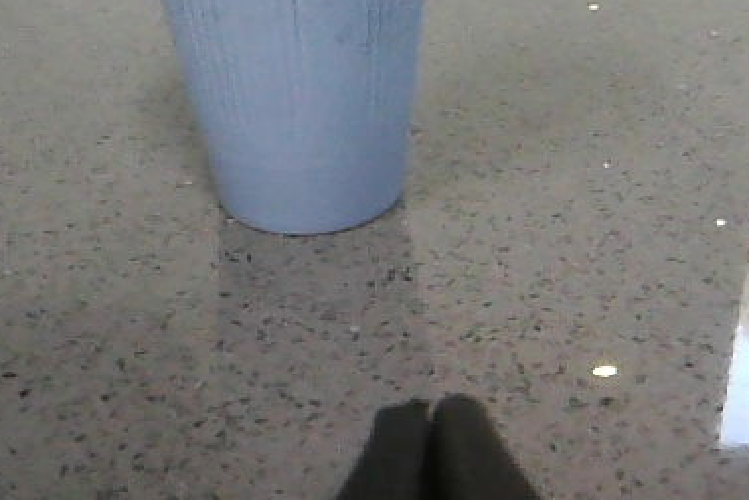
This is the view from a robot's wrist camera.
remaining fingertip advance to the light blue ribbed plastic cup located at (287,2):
136 millimeters.
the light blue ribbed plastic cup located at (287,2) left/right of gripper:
Left.
